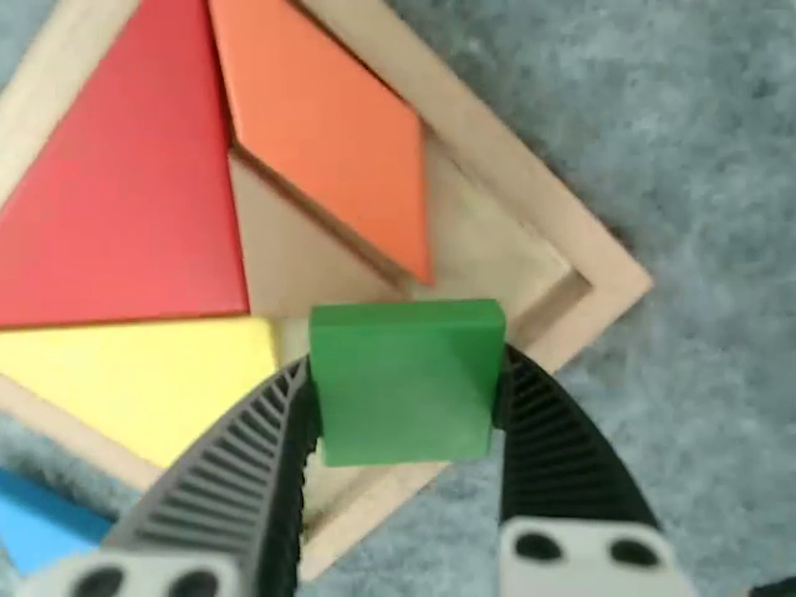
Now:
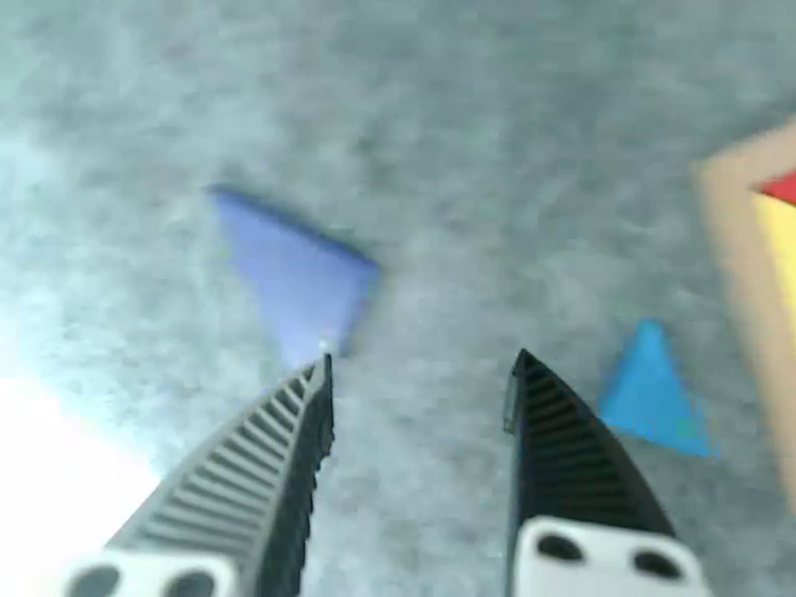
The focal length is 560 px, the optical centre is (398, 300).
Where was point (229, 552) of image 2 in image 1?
on the gripper
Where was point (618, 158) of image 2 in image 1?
out of view
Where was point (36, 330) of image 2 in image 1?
out of view
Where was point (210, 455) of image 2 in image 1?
on the gripper
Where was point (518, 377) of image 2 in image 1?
on the gripper
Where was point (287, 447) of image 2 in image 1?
on the gripper
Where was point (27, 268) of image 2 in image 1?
out of view
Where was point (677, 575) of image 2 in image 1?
on the gripper
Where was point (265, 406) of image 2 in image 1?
on the gripper
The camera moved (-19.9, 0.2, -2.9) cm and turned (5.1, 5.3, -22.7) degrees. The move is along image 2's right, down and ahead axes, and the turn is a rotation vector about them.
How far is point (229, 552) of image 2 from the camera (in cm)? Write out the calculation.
In image 1: it moves with the camera, so can't triangulate
Estimated depth ≈ 7.6 cm
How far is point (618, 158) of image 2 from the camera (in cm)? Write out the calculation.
In image 1: out of view, so can't triangulate
Estimated depth ≈ 15.1 cm
